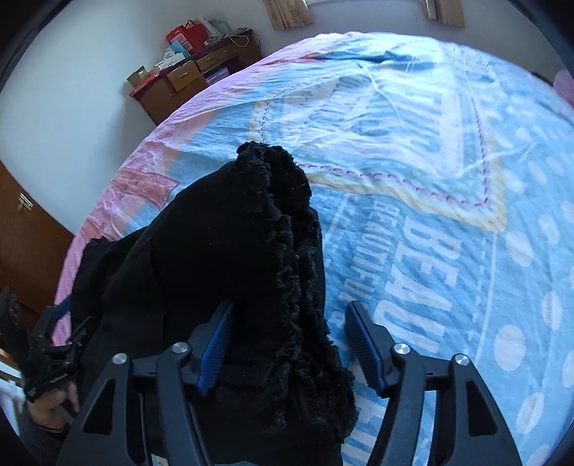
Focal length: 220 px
Estimate how far from the lens pixel (x=186, y=215) is. Use meters. A rough figure will do.
around 0.12 m
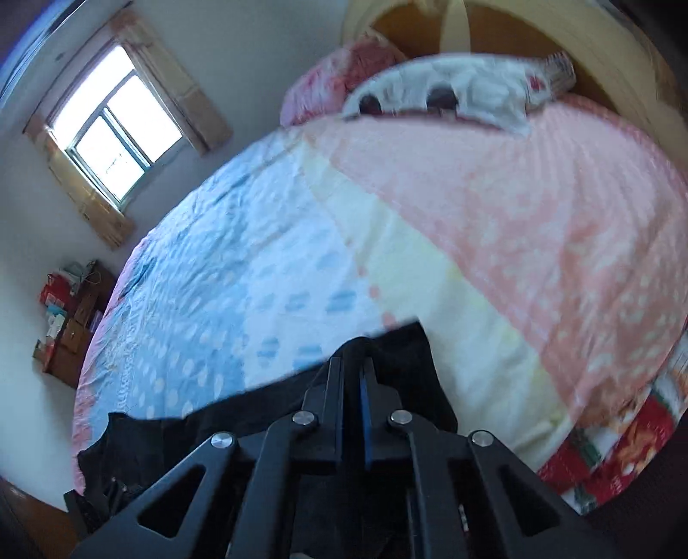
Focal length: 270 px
Estimate how far from the lens pixel (x=556, y=322) is. Use meters. A rough figure will do.
around 0.11 m
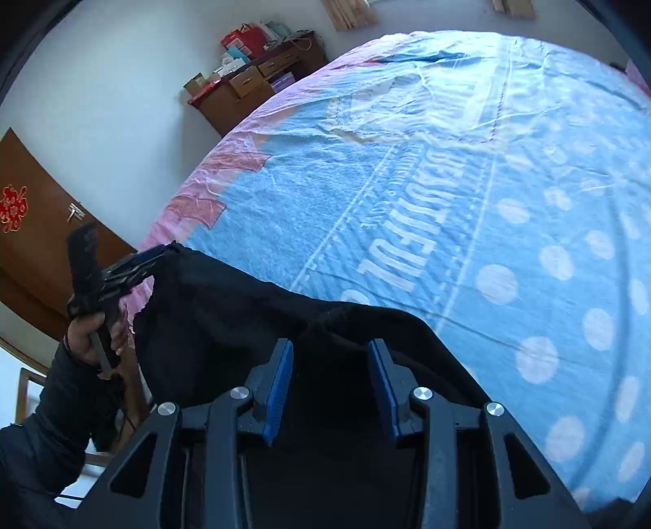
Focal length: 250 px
Estimate how far from the lens pixel (x=468, y=95) is. Use meters. A rough figure will do.
around 0.25 m
